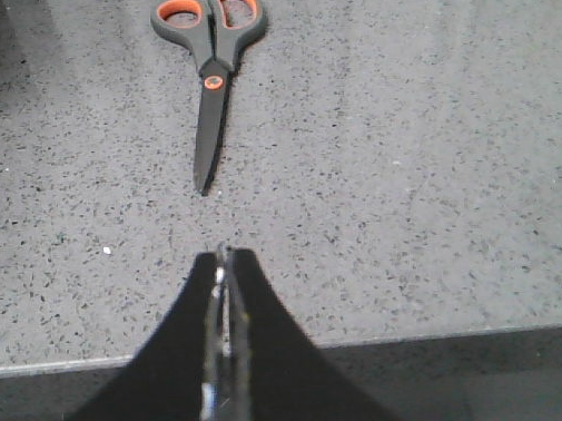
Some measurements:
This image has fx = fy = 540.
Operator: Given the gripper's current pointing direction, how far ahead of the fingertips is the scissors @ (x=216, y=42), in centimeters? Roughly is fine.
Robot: 25 cm
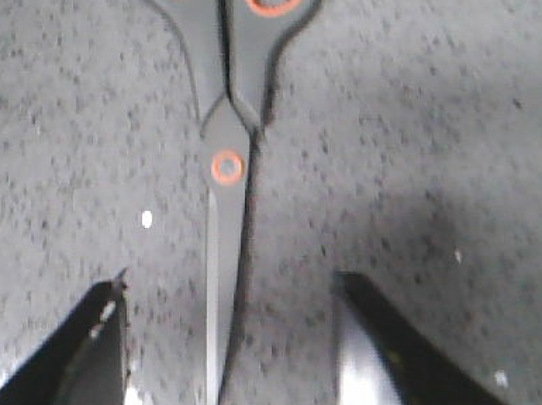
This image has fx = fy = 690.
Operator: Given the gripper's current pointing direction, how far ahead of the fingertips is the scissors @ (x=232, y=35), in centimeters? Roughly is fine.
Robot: 14 cm
